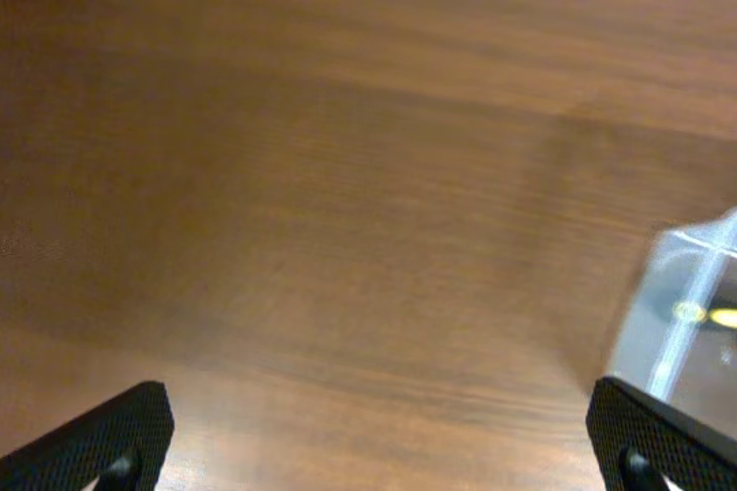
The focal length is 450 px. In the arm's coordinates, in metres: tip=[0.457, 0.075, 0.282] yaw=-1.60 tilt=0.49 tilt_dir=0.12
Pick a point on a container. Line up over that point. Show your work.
Container: at (717, 345)
Spot straight below the gripper: (409, 296)
Offset right in the image ≈ 0.256 m
Offset up in the image ≈ -0.039 m
Image right, in the arm's axes = (cos(yaw), sin(yaw)) = (cos(-1.60), sin(-1.60)) = (-0.029, -1.000)
Image up, in the arm's axes = (-sin(yaw), cos(yaw)) = (1.000, -0.029)
Move = offset right × image right + offset up × image up = 0.256 × (-0.029, -1.000) + (-0.039) × (1.000, -0.029) = (-0.046, -0.255) m
Target = tip + move = (0.457, 0.075) + (-0.046, -0.255) = (0.411, -0.180) m
Length of the move = √((-0.046)² + (-0.255)²) = 0.259 m
Lined up before moving (within 0.02 m)? 0.259 ≥ 0.02, so no
